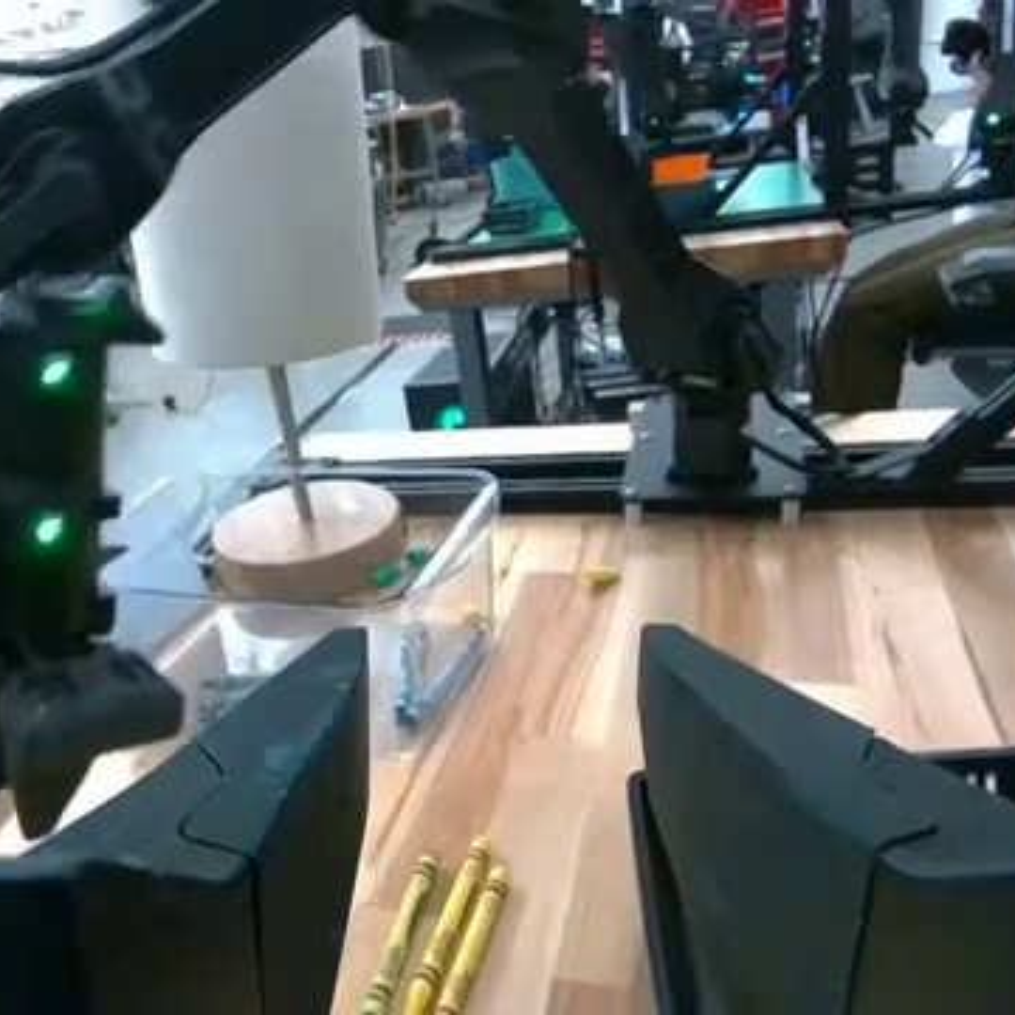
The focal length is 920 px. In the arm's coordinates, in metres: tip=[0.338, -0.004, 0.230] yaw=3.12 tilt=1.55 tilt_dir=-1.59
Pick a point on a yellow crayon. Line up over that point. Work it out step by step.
Yellow crayon: pixel (418, 886)
Where the gripper would land: below the image
Error right in the image ≈ -0.049 m
Error up in the image ≈ 0.211 m
Image right, in the arm's axes = (cos(yaw), sin(yaw)) = (cos(3.12), sin(3.12)) = (-1.000, 0.022)
Image up, in the arm's axes = (-sin(yaw), cos(yaw)) = (-0.022, -1.000)
Move = error right × image right + error up × image up = -0.049 × (-1.000, 0.022) + 0.211 × (-0.022, -1.000) = (0.044, -0.212) m
Goal = tip + move = (0.338, -0.004) + (0.044, -0.212) = (0.382, -0.216) m
Distance to move = √(0.044² + (-0.212)²) = 0.217 m
Lined up before the move (within 0.02 m)? 0.217 ≥ 0.02, so no
